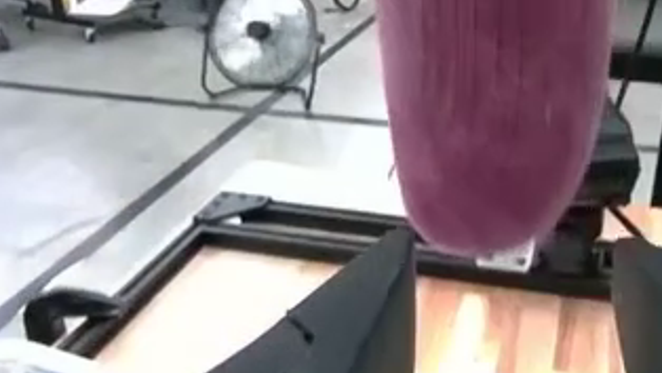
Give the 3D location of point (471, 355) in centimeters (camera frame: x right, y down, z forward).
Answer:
(11.6, 13.8, 55.7)

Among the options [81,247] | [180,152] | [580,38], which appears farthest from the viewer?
[180,152]

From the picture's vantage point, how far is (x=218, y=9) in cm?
338.6

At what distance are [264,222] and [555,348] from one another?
32.8 cm

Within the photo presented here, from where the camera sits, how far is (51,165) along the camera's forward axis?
2.977 metres

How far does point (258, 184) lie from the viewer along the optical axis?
2.674 ft

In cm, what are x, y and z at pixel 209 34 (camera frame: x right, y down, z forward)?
(-56.6, -73.8, 342.6)

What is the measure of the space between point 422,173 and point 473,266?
51.8 cm

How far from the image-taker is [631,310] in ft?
0.299

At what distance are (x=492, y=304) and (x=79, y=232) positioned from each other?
2.161 meters

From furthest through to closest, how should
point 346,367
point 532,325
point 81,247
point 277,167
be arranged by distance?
point 81,247
point 277,167
point 532,325
point 346,367

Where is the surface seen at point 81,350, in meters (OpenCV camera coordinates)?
(-0.194, 0.130, 0.598)

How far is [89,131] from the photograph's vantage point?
324.6 centimetres

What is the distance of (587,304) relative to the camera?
596mm

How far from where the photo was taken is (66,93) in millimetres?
3678

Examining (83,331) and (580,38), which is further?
(83,331)

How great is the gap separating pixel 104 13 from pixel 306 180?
4.003m

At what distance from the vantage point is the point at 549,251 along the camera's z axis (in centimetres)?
60.5

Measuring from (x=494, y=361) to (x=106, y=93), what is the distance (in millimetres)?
3388

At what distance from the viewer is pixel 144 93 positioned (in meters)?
3.609

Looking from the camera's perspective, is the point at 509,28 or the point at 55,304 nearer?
the point at 509,28

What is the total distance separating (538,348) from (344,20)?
161.64 inches
